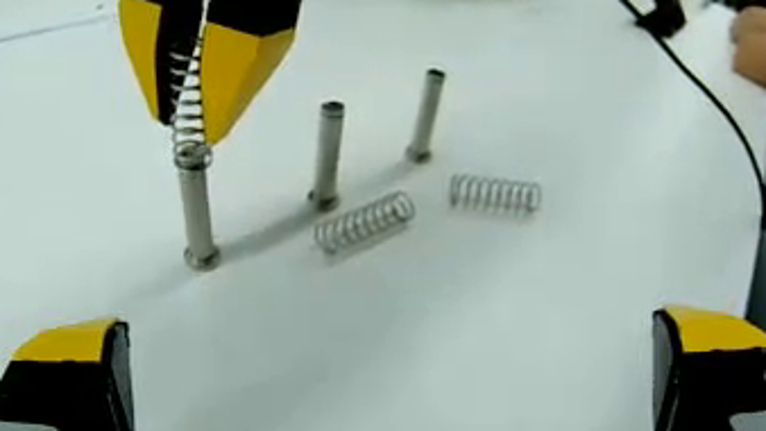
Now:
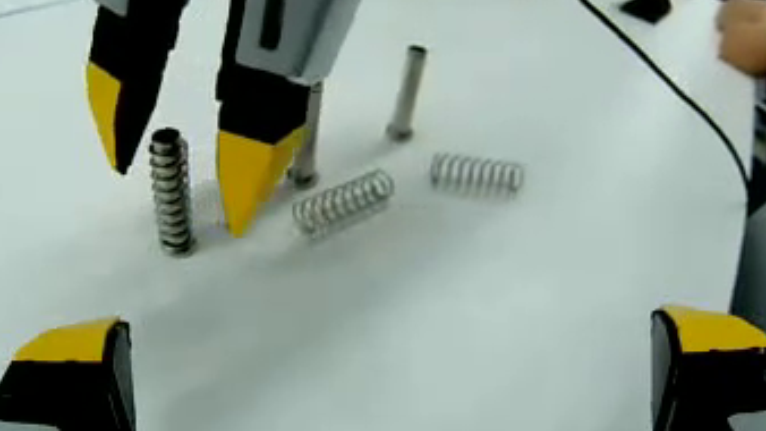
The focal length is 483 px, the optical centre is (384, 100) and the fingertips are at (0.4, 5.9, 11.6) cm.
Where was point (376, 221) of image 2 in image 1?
[395, 242]
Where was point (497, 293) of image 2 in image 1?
[513, 312]
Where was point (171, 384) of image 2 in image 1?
[182, 398]
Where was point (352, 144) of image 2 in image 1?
[373, 167]
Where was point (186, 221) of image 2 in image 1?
[208, 236]
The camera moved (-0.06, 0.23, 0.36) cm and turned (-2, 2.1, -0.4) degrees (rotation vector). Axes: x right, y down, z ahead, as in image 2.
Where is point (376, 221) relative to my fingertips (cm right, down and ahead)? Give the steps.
In image 1: (395, 242)
Lens distortion: small
With the camera's turn undone = (395, 242) rotated by (2, -2.1, 0.4) degrees = (376, 224)
Parallax in y = 224 - 221 = 3 px, too small to triangulate
Estimated depth ≈ 23.5 cm
Right of the camera = (x - centre x) × depth / focal length = (376 - 384) × 23.5 / 483 = -0.4 cm
Down from the camera = (y - centre y) × depth / focal length = (221 - 100) × 23.5 / 483 = 5.9 cm
From the fingertips = (right, down, depth) - fingertips = (-0.4, 5.9, 23.5) - (0.4, 5.9, 11.6) = (-0.8, 0.0, 11.9) cm
If I closed now, would that point be between the fingertips? no
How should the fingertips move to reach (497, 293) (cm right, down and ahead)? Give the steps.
In image 1: (513, 312)
Lens distortion: too large to triangulate
Estimated depth ≈ 20.3 cm
Right of the camera ≈ 5.1 cm
Down from the camera ≈ 8.8 cm
From the fingertips = (right, down, depth) - fingertips = (5.1, 8.8, 20.3) - (0.4, 5.9, 11.6) = (4.7, 2.9, 8.7) cm
If I closed now, would that point be between the fingertips? no
